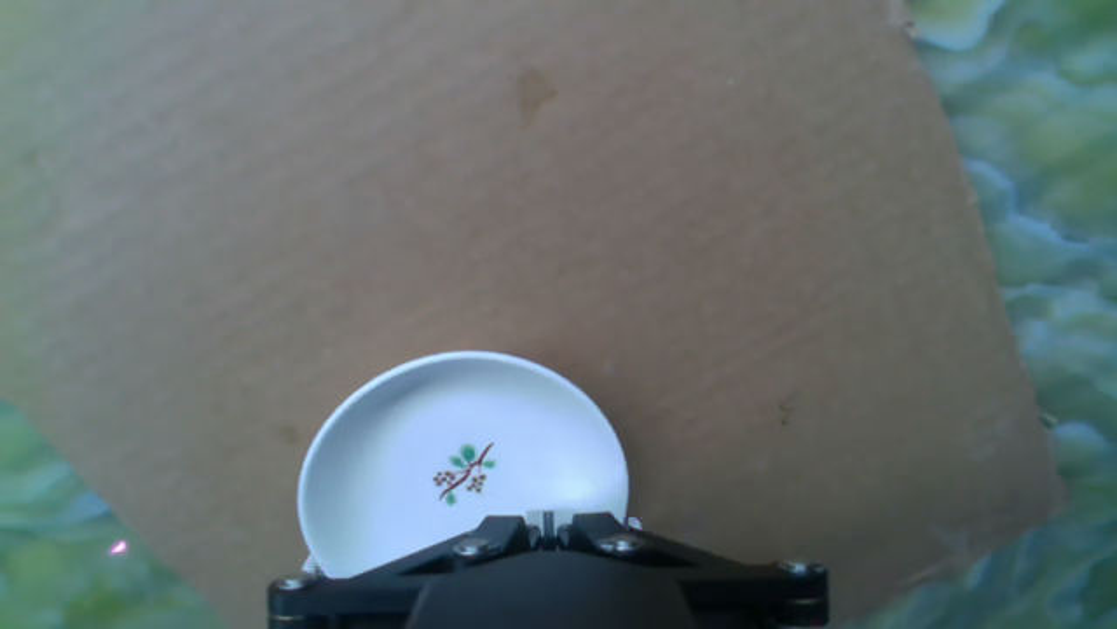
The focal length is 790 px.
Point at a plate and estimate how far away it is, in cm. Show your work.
Location: (466, 439)
Edge pixels: (299, 484), (607, 422)
Apparent size = √((607 − 299)² + (484 − 422)²) = 314 px
Physical size ≈ 9.0 cm
Distance = focal length × physical size ÷ apparent size = 790 × 9.0 ÷ 314 = 22.6 cm
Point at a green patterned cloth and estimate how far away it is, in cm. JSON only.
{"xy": [1018, 55], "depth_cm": 24.1}
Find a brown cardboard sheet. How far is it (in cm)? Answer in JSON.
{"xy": [625, 191], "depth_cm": 23.5}
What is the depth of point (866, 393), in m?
0.274
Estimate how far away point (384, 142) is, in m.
0.222
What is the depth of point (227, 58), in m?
0.209
